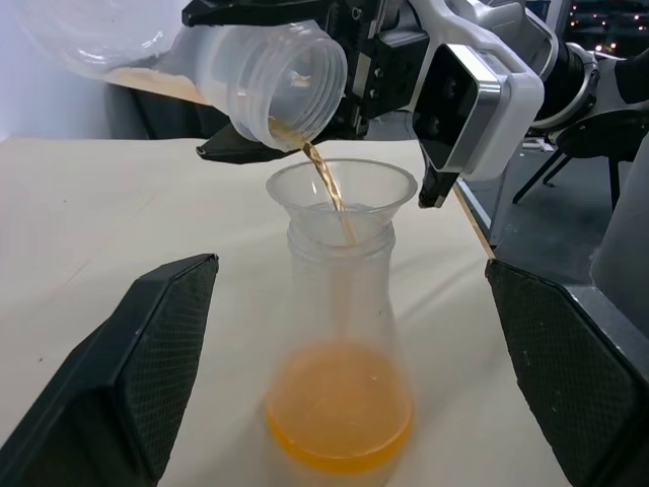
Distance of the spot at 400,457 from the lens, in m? Approximately 0.203 meters.
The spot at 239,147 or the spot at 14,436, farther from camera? The spot at 239,147, by depth.
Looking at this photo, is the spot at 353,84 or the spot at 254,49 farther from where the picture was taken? The spot at 353,84, it's more distant.
